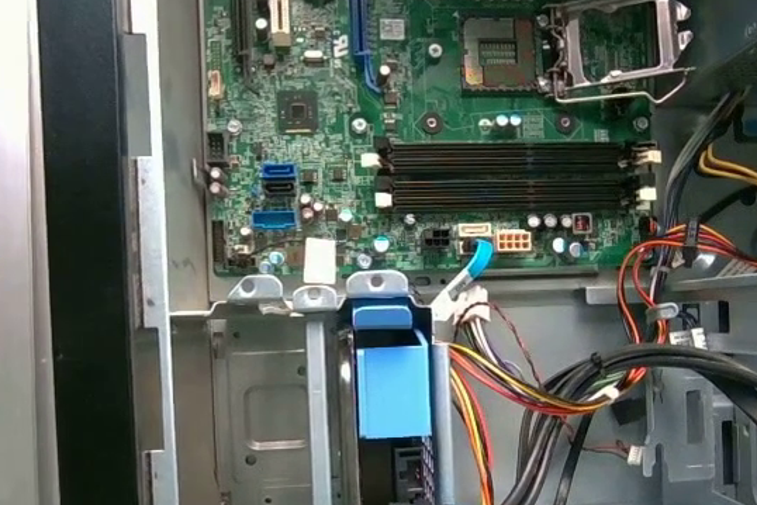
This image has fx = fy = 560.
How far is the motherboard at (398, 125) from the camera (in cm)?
30.8
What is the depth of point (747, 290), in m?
0.24
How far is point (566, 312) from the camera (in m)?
0.32
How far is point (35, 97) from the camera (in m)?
0.30
